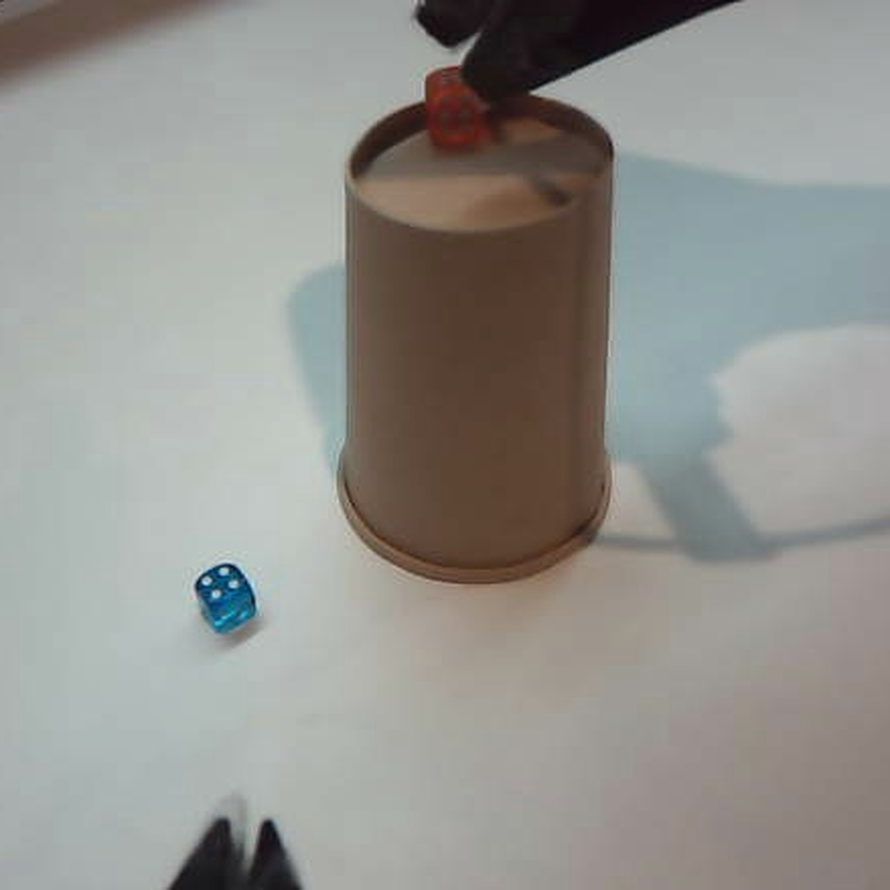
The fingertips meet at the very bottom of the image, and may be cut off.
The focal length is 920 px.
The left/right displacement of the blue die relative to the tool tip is 0.7 in to the left.
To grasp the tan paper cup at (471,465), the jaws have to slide right.
